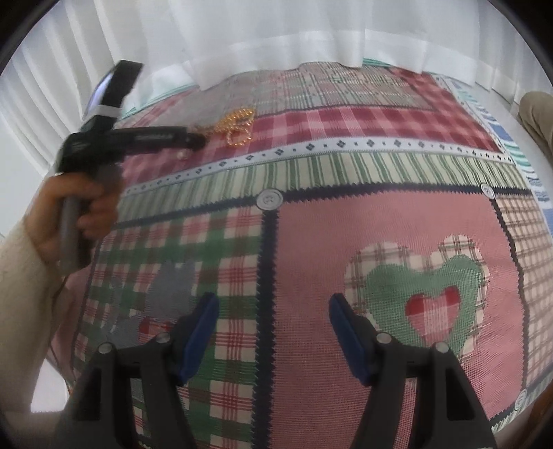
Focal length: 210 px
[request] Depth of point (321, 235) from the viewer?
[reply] 16.1 centimetres.
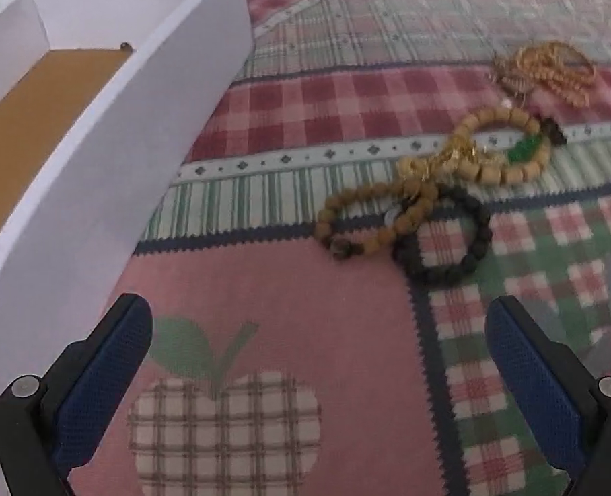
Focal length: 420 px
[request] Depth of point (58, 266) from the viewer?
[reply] 20.3 centimetres.
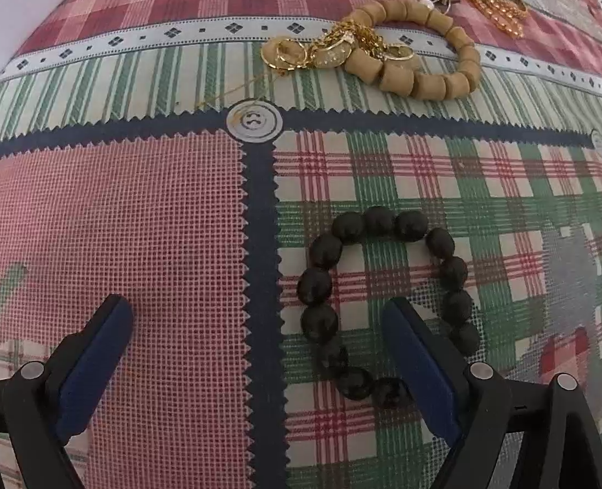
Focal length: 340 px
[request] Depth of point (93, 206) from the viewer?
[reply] 11.5 centimetres.
